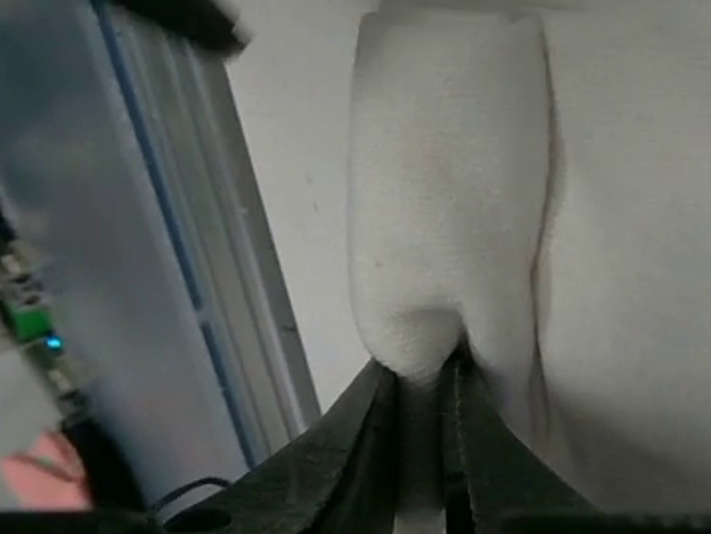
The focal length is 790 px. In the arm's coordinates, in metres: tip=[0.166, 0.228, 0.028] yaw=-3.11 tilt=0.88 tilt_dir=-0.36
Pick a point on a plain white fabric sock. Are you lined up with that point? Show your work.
Plain white fabric sock: pixel (449, 112)
Spot straight below the gripper: (496, 332)
Offset right in the picture ≈ 0.004 m
Offset up in the picture ≈ 0.052 m
Picture right, in the arm's axes = (cos(yaw), sin(yaw)) = (cos(-3.11), sin(-3.11)) = (-1.000, -0.032)
Picture up, in the arm's axes = (-sin(yaw), cos(yaw)) = (0.032, -1.000)
Move = offset right × picture right + offset up × picture up = 0.004 × (-1.000, -0.032) + 0.052 × (0.032, -1.000) = (-0.002, -0.052) m
Goal = tip + move = (0.166, 0.228) + (-0.002, -0.052) = (0.164, 0.176) m
Length of the move = √((-0.002)² + (-0.052)²) = 0.052 m
Lined up (within 0.02 m)? 0.052 ≥ 0.02, so no
